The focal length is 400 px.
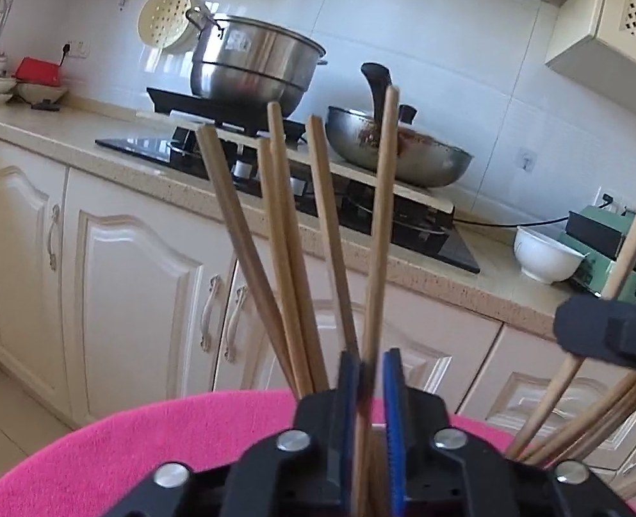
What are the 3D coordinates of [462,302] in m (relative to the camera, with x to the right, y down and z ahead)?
(0.196, 0.060, 0.512)

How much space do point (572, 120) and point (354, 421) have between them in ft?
3.737

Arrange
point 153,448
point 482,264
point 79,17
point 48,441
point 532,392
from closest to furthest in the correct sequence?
1. point 153,448
2. point 532,392
3. point 482,264
4. point 48,441
5. point 79,17

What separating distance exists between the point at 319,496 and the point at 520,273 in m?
0.711

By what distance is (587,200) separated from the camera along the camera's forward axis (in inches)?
36.45

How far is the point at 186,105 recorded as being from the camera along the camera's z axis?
2.291 ft

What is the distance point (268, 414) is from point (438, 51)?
1.009 metres

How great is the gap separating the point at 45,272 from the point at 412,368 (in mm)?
779

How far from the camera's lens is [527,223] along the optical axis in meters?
0.990

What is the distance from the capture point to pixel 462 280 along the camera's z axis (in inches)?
20.58

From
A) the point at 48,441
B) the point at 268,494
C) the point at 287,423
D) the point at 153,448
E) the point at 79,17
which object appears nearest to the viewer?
the point at 268,494

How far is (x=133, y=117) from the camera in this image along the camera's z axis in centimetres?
120.1

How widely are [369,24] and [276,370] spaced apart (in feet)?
3.041

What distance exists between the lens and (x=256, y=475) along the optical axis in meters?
0.067

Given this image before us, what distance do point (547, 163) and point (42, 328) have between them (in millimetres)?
1385

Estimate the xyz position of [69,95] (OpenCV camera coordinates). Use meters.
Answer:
(-1.012, -0.638, 1.250)

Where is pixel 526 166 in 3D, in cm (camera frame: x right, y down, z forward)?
(56.4, -25.6, 95.5)

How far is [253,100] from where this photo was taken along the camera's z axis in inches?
29.61

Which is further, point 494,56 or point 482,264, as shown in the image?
point 494,56

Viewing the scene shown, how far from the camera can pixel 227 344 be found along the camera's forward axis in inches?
24.91

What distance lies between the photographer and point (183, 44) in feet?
3.614

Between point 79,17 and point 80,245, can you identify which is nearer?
point 80,245

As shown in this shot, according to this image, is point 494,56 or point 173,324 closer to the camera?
point 173,324
